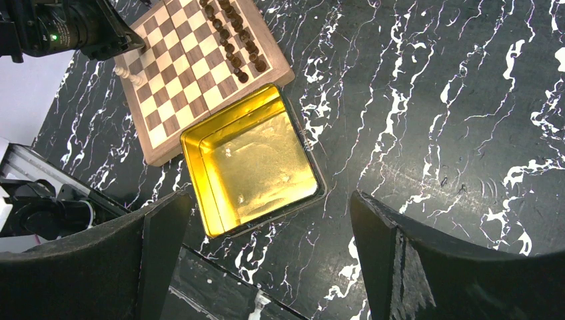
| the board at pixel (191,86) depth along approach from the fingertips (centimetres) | 32.7 |
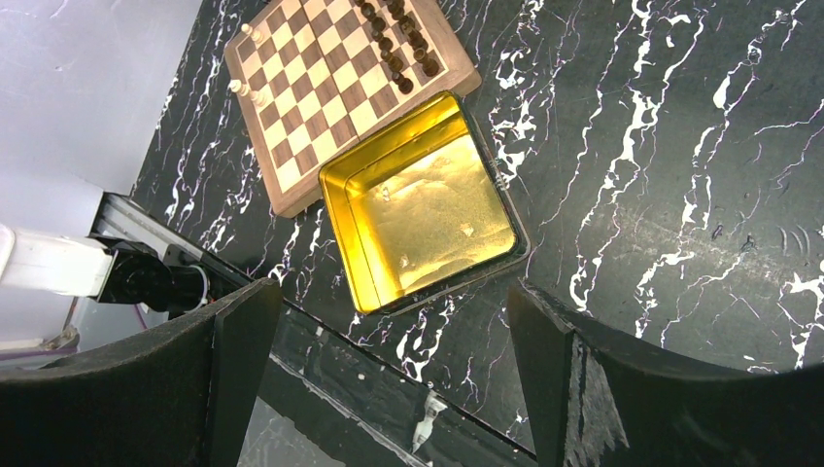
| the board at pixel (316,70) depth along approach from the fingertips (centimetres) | 40.8 |
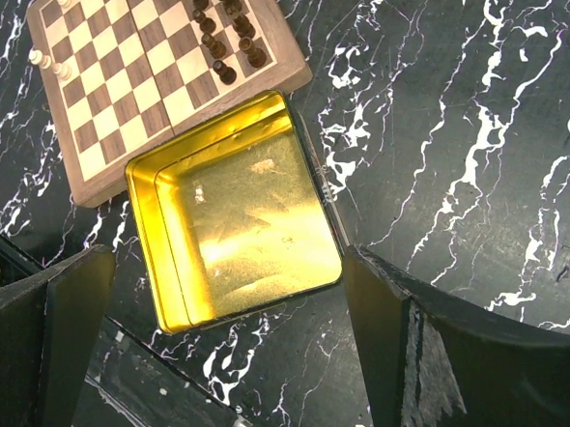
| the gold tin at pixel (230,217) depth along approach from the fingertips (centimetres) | 17.0 |
